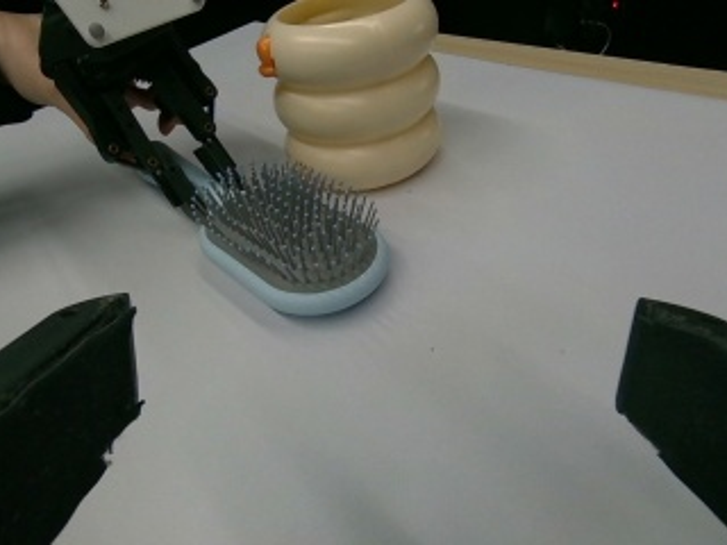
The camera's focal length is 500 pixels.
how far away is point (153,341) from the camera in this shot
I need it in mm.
roughly 237 millimeters
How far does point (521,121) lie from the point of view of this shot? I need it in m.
roughly 0.35 meters
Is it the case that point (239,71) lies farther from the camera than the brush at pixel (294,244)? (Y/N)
Y
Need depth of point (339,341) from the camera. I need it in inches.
roughly 9 inches
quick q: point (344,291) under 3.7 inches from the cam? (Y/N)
N
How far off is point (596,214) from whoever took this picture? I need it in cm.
roughly 27 centimeters
